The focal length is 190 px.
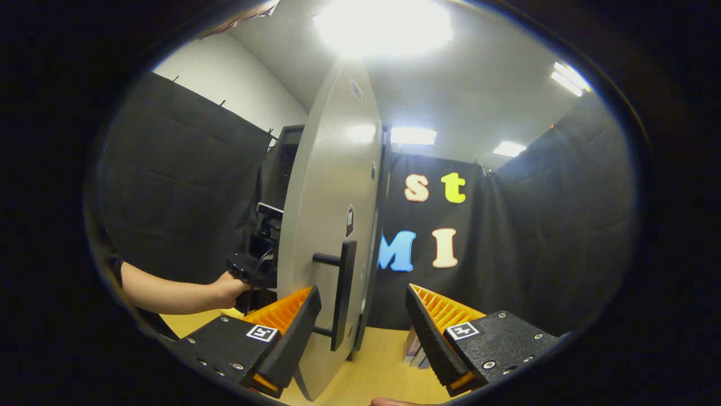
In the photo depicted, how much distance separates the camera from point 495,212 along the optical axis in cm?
88.2

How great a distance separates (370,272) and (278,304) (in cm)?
38.1

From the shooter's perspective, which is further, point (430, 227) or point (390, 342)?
point (430, 227)

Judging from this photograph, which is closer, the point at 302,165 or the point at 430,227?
the point at 302,165

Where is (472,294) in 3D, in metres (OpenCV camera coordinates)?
(0.606, 0.540, 0.733)

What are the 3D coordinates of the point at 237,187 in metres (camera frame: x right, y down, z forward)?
(-0.725, -0.133, 0.867)

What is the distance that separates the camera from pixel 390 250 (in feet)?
3.301

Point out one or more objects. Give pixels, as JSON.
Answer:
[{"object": "cabinet door", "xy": [324, 226]}, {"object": "yellowish tabletop", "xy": [377, 372]}]

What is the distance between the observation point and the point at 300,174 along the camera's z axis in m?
0.158

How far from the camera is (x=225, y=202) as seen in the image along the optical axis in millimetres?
795

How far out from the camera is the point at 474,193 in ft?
3.683

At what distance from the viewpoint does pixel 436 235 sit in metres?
1.009

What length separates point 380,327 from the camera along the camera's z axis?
2.631ft

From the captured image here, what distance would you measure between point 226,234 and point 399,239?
102.2cm

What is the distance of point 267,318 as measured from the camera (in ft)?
0.262

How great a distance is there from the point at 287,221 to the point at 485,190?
1336mm

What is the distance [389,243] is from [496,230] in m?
0.660

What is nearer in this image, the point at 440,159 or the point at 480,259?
the point at 480,259
